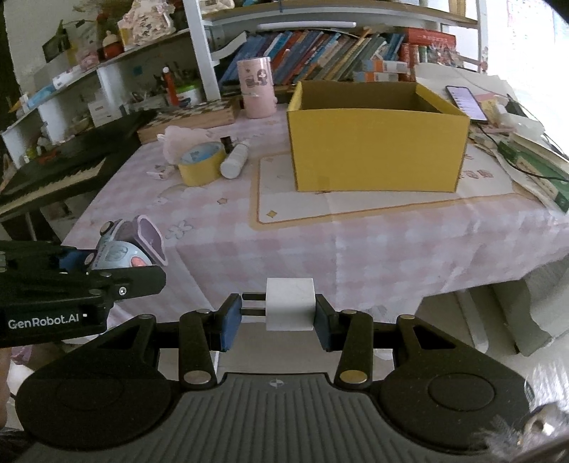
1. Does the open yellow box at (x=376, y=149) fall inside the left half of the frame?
No.
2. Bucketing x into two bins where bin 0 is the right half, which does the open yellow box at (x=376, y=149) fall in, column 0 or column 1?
Column 0.
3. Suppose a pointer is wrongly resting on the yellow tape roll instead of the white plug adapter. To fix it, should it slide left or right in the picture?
Right.
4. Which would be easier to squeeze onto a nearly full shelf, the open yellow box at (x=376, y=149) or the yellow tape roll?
The yellow tape roll.
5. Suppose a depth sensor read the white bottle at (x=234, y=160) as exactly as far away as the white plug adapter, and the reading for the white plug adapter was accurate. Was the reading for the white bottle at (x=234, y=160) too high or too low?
Too low.
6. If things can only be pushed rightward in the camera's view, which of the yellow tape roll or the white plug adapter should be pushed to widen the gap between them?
The white plug adapter.
